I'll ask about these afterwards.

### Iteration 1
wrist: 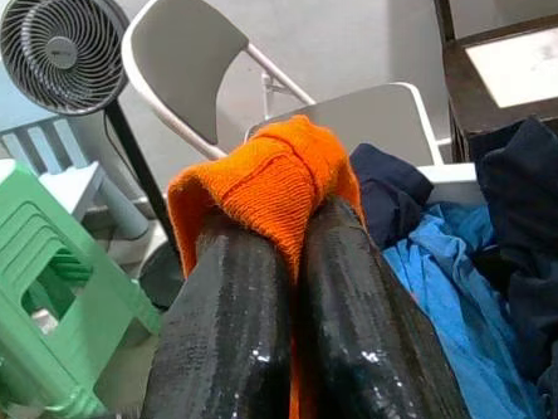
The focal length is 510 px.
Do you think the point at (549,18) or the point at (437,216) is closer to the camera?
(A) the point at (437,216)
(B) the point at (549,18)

(A) the point at (437,216)

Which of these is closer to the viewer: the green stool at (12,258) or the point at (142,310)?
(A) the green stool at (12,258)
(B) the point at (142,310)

(A) the green stool at (12,258)


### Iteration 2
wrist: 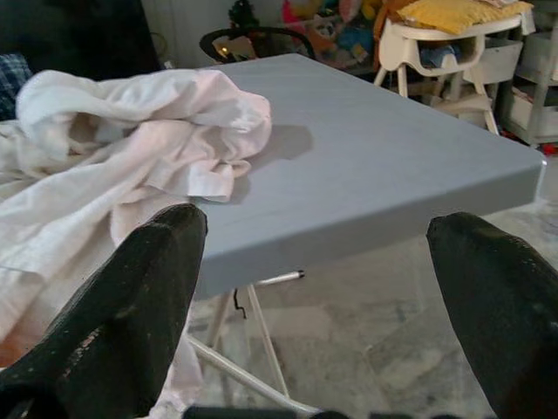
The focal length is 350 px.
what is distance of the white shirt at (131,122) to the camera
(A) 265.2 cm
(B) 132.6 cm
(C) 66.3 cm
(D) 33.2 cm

(D) 33.2 cm

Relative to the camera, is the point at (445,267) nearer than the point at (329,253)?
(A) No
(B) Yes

(B) Yes

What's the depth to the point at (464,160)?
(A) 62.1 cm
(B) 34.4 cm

(B) 34.4 cm

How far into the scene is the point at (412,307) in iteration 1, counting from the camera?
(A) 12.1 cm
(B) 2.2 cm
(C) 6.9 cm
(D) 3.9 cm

(C) 6.9 cm


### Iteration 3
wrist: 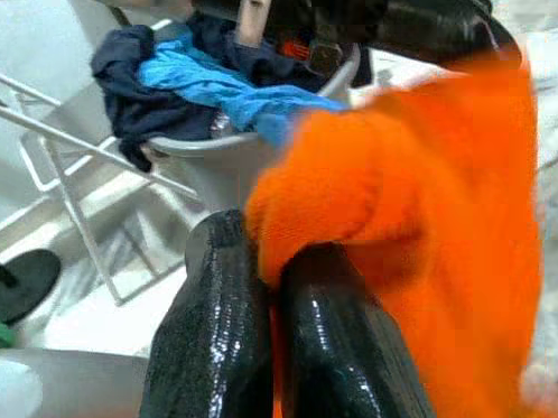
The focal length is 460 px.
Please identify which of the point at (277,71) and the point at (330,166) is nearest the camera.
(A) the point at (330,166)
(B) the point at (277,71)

(A) the point at (330,166)


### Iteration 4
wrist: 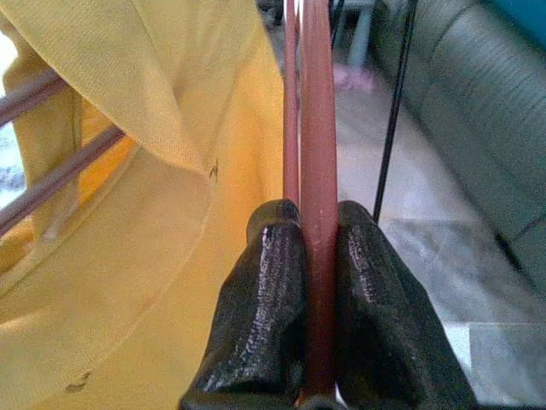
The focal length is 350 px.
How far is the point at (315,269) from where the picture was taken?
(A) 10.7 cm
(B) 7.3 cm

(B) 7.3 cm

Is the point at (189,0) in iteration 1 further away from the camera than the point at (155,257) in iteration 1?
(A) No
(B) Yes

(A) No

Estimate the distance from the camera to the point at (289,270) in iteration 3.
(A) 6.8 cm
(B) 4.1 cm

(A) 6.8 cm


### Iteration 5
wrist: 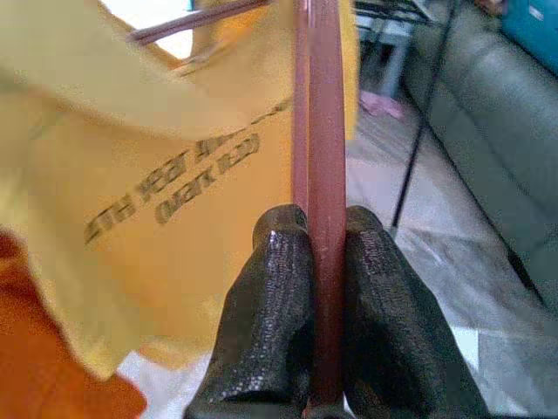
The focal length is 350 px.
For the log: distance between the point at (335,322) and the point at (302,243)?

1.7 cm

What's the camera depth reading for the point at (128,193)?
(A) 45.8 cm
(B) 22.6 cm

(B) 22.6 cm


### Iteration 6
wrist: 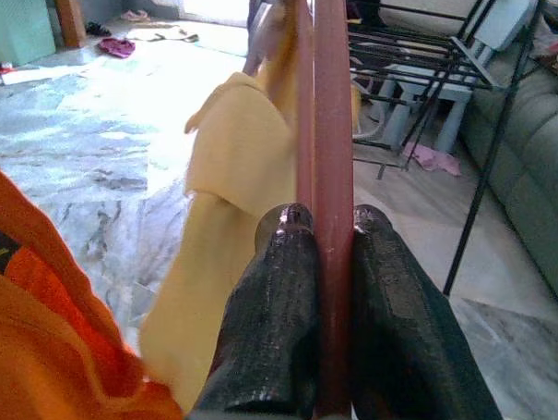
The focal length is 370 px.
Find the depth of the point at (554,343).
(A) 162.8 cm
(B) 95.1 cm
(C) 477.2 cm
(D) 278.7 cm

(B) 95.1 cm

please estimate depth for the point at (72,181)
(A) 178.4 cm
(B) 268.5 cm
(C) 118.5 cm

(C) 118.5 cm

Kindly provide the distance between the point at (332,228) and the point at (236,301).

2.6 cm

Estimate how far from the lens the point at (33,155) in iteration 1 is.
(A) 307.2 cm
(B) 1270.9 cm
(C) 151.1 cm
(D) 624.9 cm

(C) 151.1 cm

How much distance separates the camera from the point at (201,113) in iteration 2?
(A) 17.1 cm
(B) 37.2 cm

(B) 37.2 cm

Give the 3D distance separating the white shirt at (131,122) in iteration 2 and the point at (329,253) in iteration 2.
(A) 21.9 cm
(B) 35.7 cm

(A) 21.9 cm

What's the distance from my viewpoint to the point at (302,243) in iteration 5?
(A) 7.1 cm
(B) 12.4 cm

(A) 7.1 cm

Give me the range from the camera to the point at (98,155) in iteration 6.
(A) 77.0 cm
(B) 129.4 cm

(B) 129.4 cm

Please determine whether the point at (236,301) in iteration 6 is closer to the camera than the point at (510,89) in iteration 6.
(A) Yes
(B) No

(A) Yes

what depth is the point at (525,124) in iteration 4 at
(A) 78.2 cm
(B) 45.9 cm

(A) 78.2 cm

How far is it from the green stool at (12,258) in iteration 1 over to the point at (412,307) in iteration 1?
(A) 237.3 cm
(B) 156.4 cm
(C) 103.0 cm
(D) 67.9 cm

(C) 103.0 cm

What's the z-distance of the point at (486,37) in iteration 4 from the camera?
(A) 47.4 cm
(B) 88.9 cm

(B) 88.9 cm

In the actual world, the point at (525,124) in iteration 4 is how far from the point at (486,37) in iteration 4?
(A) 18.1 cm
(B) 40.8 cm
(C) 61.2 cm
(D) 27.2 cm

(D) 27.2 cm

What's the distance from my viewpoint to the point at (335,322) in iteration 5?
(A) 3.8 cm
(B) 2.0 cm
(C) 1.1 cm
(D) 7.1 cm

(D) 7.1 cm

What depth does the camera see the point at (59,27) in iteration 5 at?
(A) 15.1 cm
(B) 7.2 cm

(A) 15.1 cm

